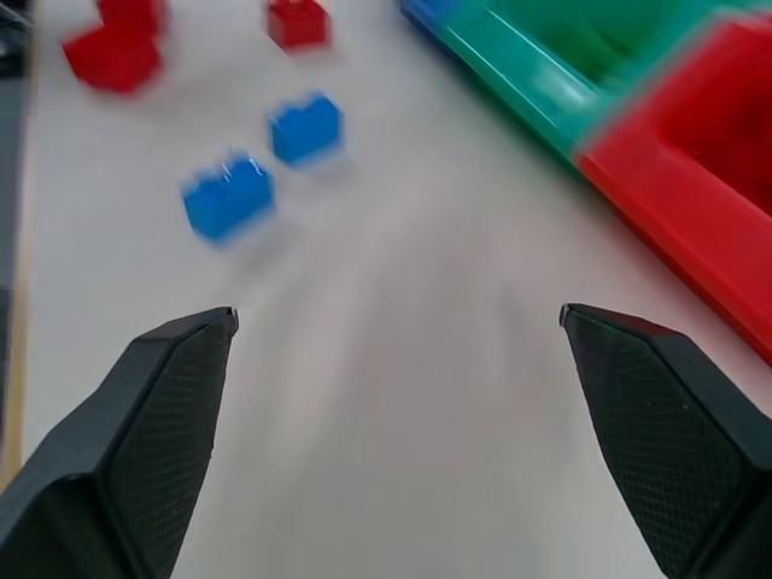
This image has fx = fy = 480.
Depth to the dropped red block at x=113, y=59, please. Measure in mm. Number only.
230

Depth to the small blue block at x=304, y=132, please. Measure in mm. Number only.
213

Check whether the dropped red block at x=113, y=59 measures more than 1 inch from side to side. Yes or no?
Yes.

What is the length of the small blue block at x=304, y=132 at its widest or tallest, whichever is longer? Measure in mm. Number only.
34

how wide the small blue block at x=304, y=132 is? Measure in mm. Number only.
22

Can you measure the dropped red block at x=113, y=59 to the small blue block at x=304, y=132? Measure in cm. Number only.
10.5

